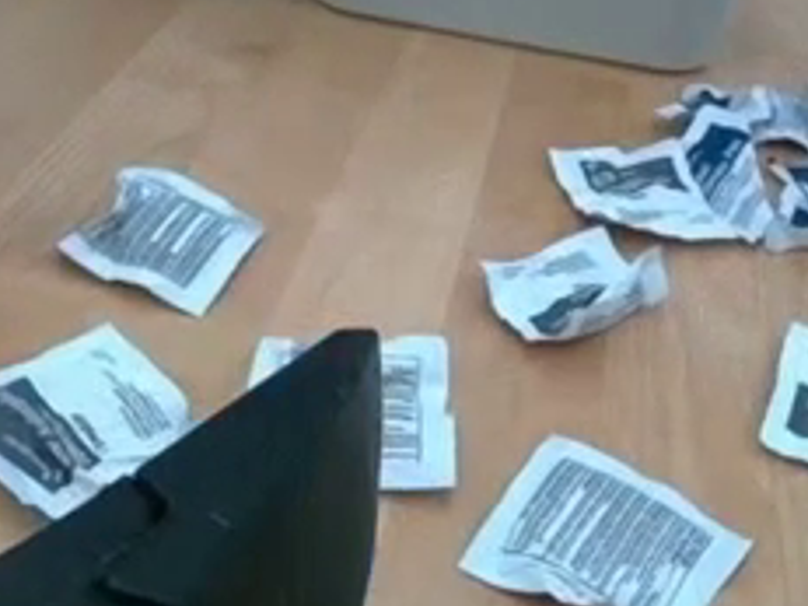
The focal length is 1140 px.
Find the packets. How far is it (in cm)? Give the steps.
Position in the image: (589, 281)
Edge pixels: (495, 311), (662, 259)
Apparent span = √((662 − 495)² + (311 − 259)²) = 175 px
Real span ≈ 5.2 cm
Distance = focal length × real span ÷ apparent span = 1140 × 5.2 ÷ 175 = 33.9 cm
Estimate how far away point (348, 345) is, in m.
0.102
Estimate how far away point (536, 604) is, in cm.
24.7
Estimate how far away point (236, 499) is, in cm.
7.1
